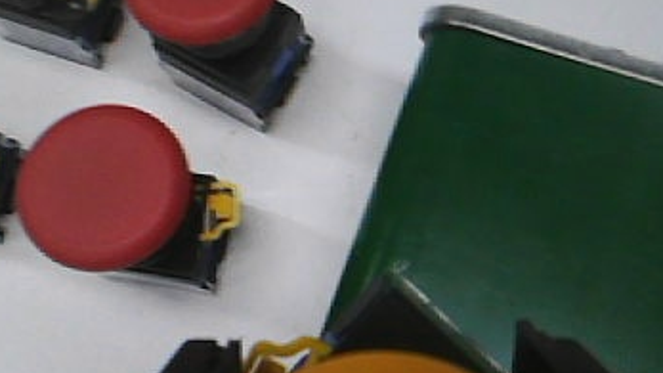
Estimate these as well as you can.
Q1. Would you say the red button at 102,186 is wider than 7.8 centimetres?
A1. no

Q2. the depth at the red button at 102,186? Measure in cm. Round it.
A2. 21

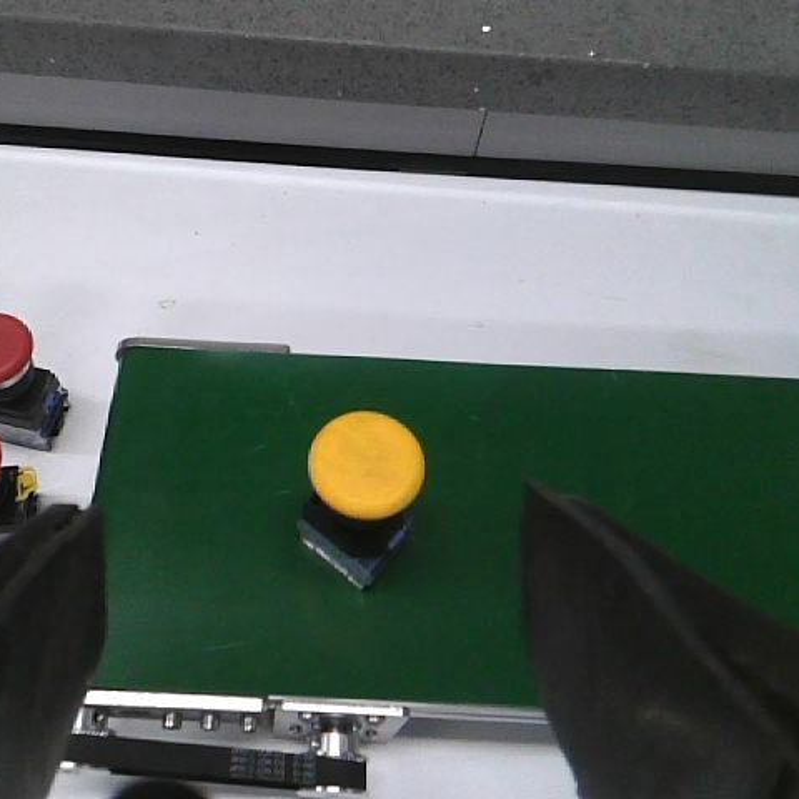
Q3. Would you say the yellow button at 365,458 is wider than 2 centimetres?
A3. yes

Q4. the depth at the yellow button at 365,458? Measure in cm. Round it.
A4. 27

